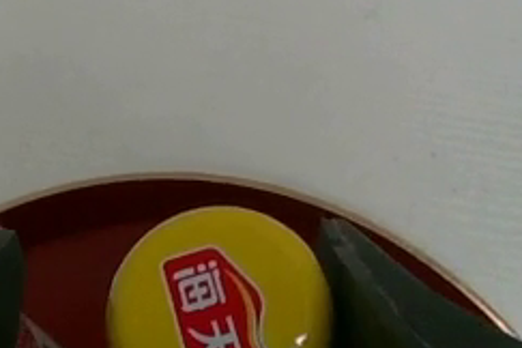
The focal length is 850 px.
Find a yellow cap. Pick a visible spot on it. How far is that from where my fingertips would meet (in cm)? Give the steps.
Where the fingertips would meet: at (166, 244), depth ~ 14.9 cm
Yellow cap: at (218, 314), depth ~ 11.9 cm
Forward = object depth - fingertip depth = 11.9 - 14.9 = -3.0 cm
Right of the fingertips ~ 0.8 cm
Down from the fingertips ~ 0.6 cm
Total distance = sqrt(forward**2 + right**2 + down**2) = sqrt((-3.0)**2 + 0.8**2 + 0.6**2) = 3.2 cm
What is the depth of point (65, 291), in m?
0.318
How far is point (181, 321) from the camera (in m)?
0.120
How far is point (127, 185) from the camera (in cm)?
31.2
